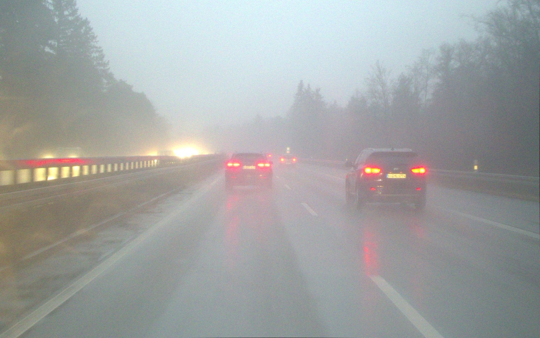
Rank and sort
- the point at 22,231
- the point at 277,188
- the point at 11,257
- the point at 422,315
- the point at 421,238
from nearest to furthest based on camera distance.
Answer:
1. the point at 422,315
2. the point at 11,257
3. the point at 22,231
4. the point at 421,238
5. the point at 277,188

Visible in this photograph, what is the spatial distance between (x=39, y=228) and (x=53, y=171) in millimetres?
3545

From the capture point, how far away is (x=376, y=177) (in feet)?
80.2

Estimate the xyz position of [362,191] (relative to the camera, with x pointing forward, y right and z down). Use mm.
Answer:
(24480, 2404, 643)

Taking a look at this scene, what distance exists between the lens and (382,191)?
80.0ft

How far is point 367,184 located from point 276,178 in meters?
12.4

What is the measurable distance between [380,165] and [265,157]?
12.5m

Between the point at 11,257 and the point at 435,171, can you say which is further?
the point at 435,171

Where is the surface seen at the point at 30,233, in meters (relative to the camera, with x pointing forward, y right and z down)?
(15.34, -3.78, 1.08)

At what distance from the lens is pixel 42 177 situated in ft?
60.5

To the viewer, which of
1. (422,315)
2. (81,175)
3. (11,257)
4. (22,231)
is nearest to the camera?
(422,315)

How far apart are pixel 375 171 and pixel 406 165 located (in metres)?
0.79

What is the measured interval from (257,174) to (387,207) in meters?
12.6

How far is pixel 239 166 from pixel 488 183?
12424mm

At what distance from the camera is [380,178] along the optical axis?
2444 cm

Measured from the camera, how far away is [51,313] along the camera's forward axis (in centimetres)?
936

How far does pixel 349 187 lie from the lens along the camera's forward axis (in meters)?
24.5

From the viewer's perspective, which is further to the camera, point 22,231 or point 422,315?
point 22,231

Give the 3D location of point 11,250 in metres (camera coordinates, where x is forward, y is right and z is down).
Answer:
(11.87, -3.16, 1.03)

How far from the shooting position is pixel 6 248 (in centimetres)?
1187

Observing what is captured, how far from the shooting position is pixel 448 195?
953 inches

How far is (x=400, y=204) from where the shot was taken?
24388 millimetres

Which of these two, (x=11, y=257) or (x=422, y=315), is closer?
(x=422, y=315)
